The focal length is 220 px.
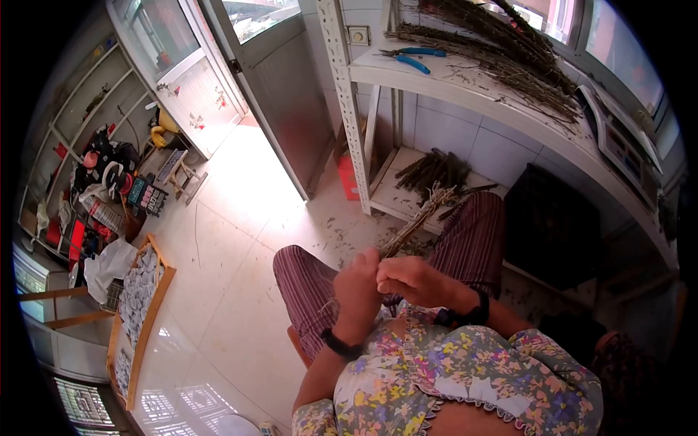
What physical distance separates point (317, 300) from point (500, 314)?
1.314 feet

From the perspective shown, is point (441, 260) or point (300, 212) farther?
point (300, 212)

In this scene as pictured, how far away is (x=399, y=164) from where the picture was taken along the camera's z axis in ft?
3.671

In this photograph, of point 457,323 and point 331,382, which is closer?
point 331,382

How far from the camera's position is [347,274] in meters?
0.343

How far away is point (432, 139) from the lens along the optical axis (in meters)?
1.044

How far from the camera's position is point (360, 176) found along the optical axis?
35.65 inches

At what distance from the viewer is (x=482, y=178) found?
3.469 ft

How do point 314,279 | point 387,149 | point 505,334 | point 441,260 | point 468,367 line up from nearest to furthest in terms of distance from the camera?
point 468,367 < point 505,334 < point 441,260 < point 314,279 < point 387,149

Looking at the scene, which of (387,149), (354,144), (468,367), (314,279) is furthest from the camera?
(387,149)

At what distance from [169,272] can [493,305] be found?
70.45 inches

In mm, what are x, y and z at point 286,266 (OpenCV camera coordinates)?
(-187, 98, 596)

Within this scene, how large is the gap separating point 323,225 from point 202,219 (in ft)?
3.257

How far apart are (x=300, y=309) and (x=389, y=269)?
32.2 centimetres

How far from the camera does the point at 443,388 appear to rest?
0.179 m

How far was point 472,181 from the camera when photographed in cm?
104.3

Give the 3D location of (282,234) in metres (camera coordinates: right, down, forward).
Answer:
(-0.413, 0.021, 1.245)

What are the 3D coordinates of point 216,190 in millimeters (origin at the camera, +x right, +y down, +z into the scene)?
(-1105, -327, 1529)

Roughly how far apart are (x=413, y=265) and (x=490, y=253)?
0.886 feet

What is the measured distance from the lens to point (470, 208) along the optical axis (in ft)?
1.684

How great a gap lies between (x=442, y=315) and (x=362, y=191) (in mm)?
748

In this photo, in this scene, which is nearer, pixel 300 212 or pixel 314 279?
pixel 314 279

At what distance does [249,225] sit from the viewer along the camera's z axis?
1297mm
